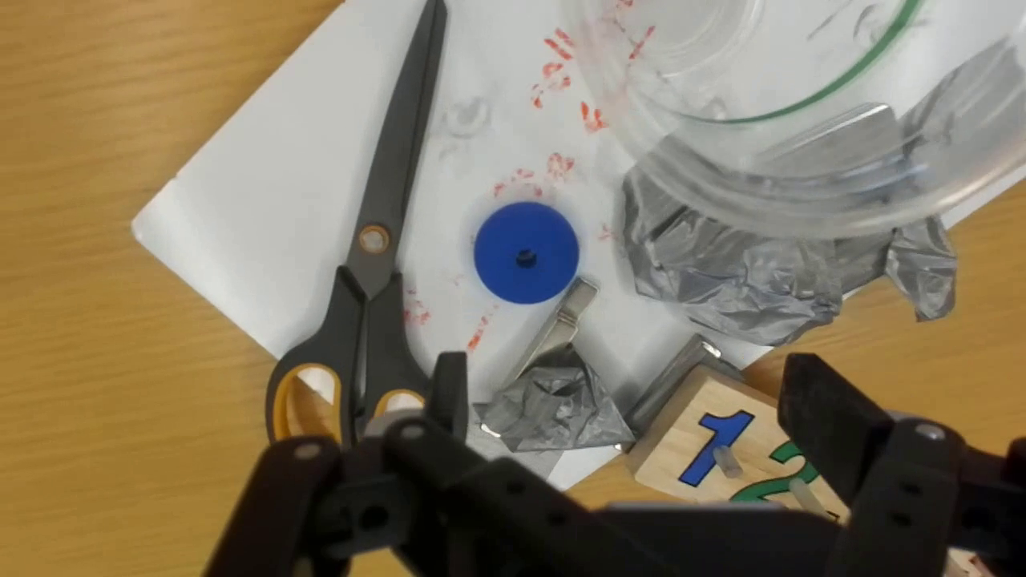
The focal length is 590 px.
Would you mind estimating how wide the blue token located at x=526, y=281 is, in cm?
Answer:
3.7 centimeters
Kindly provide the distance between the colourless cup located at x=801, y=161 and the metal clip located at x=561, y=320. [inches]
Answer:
3.9 inches
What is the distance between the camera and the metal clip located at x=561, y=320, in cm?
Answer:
22.1 centimeters
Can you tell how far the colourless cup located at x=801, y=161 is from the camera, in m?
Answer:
0.202 meters
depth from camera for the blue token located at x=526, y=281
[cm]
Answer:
21.1 centimeters
